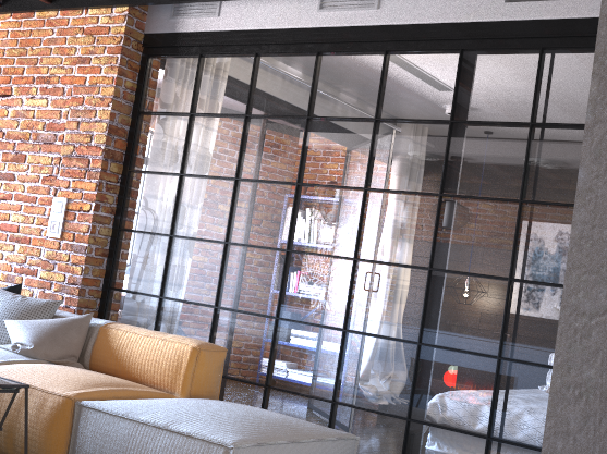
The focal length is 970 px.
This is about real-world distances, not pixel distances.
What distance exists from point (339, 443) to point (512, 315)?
1.01 metres

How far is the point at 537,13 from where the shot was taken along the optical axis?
15.5 ft

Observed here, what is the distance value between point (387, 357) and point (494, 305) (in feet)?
2.03

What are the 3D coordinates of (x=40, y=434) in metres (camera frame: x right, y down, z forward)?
(-1.17, 0.92, 4.24)

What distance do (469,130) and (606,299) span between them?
14.1 feet

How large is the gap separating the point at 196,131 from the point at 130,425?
89.1 inches

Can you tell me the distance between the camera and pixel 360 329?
5030 millimetres

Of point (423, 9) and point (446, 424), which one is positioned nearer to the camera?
point (446, 424)

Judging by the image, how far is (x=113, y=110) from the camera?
596cm

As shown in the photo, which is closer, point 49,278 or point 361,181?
point 361,181

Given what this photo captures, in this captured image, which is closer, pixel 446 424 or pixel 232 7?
pixel 446 424

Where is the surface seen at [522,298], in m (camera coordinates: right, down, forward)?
(1.02, 0.34, 4.60)

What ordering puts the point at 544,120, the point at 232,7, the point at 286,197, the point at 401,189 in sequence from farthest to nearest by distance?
the point at 232,7
the point at 286,197
the point at 401,189
the point at 544,120

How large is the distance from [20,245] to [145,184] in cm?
97

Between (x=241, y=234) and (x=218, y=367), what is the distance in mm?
851

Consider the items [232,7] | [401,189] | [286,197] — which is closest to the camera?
[401,189]

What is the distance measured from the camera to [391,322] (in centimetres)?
494

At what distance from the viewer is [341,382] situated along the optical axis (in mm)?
5041

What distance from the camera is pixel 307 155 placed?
17.6ft

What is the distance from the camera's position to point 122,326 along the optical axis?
5277 millimetres

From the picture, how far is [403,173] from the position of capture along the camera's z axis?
5.03m

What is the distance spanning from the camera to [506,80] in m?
4.80

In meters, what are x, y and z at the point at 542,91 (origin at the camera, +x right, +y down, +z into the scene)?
(1.14, -0.65, 4.69)
